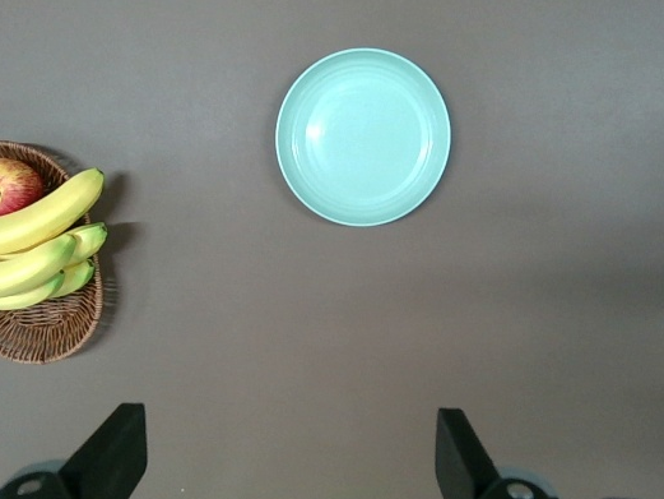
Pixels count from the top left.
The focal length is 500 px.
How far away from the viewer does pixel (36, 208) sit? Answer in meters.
Somewhere near 0.533 m.

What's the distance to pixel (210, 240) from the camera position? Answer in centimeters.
61.3 cm, roughly.

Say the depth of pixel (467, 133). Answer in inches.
About 22.9 in.

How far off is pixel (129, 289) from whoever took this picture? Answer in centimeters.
Close to 62.9 cm.

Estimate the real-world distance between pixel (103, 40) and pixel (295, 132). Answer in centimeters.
I'd say 24.9 cm.

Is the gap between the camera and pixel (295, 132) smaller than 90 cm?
yes

